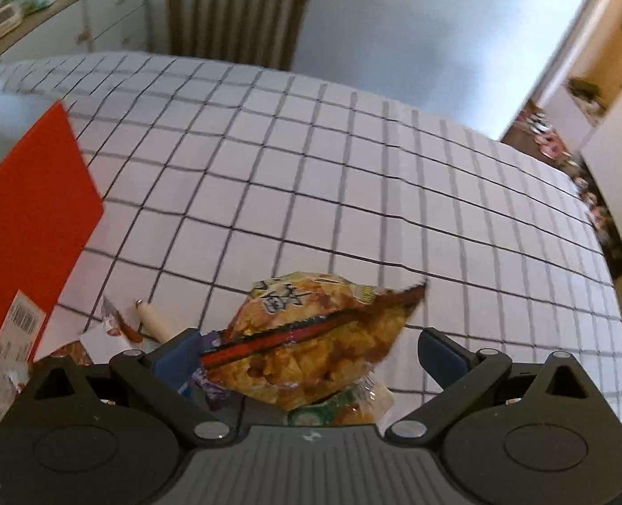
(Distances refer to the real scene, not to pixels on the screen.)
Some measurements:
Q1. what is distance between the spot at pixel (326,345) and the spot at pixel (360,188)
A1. 17.7 cm

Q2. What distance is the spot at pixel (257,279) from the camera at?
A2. 22.3 cm

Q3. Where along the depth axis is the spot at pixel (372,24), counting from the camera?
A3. 78.9 cm

